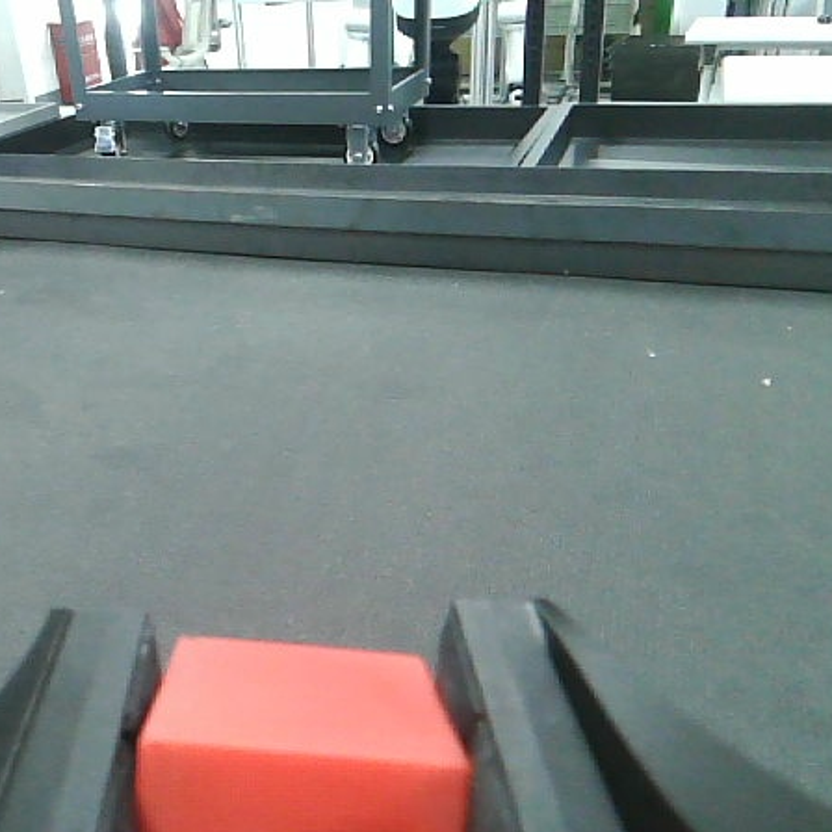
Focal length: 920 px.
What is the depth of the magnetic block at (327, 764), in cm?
9.1
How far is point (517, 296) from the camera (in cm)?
92.3
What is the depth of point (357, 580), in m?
0.559
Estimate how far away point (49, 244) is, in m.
1.182
